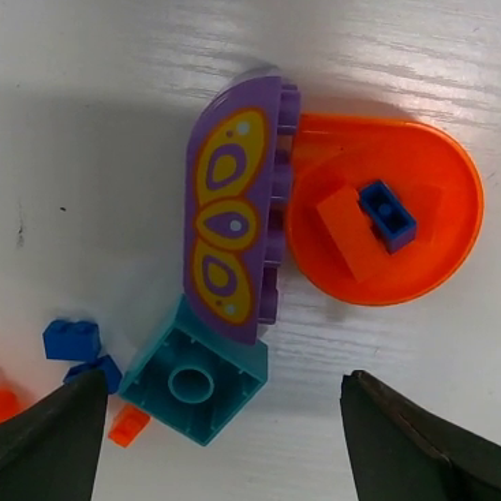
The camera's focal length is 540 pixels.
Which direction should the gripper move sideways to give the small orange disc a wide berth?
left
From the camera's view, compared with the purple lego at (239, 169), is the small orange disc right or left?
right
